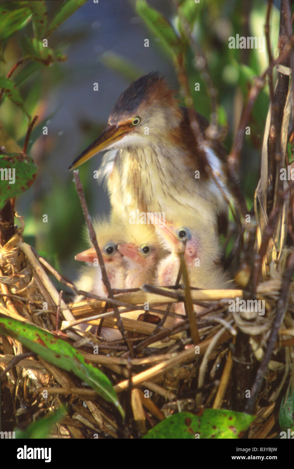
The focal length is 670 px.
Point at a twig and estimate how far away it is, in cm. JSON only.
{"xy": [100, 256], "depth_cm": 39.7}
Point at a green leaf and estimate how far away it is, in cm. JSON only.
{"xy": [202, 425], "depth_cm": 40.1}
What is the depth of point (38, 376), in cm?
43.3
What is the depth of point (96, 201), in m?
0.54
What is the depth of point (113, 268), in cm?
51.5
